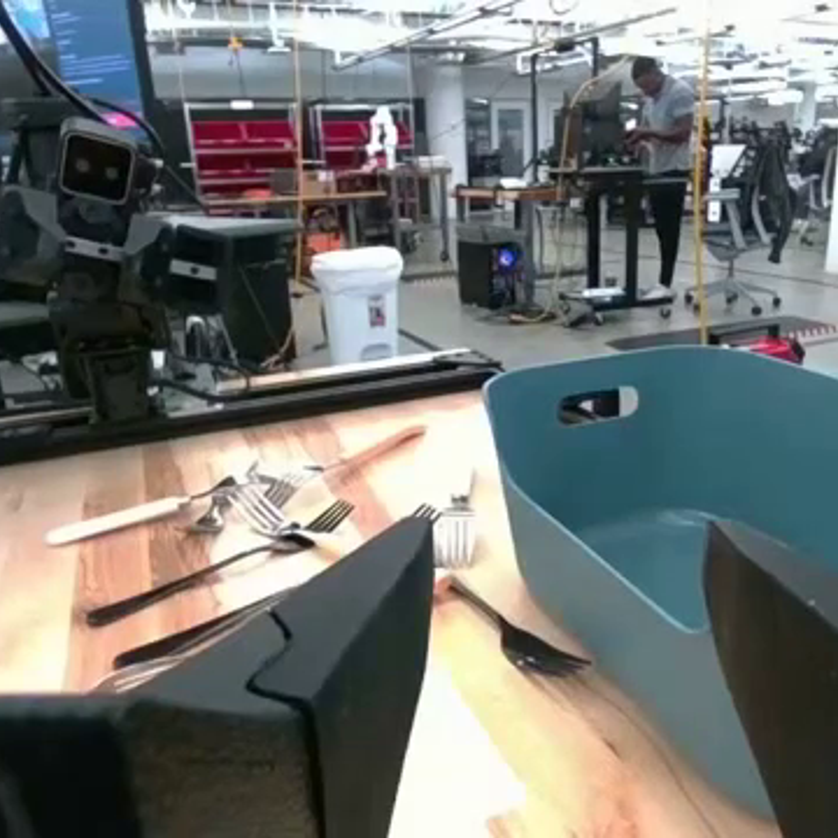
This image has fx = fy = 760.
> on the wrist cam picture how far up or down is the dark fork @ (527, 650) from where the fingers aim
Down: 179 millimeters.
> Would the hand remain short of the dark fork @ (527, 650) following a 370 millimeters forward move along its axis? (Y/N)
N.
